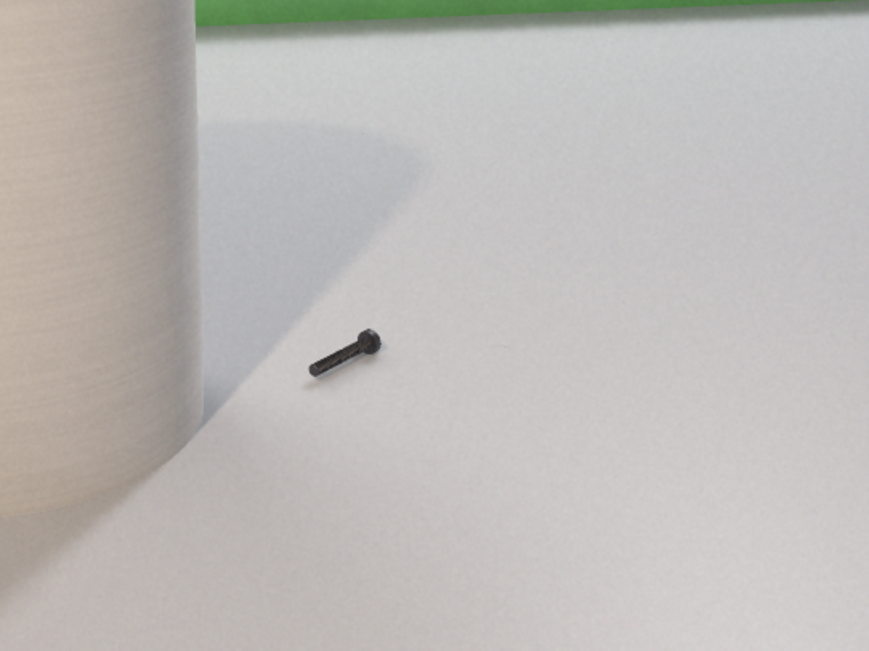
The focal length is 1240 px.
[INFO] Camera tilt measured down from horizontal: 24°
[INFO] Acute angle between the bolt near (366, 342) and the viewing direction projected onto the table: 36°
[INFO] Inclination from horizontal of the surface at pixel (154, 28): 88°
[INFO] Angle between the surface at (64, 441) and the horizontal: 88°
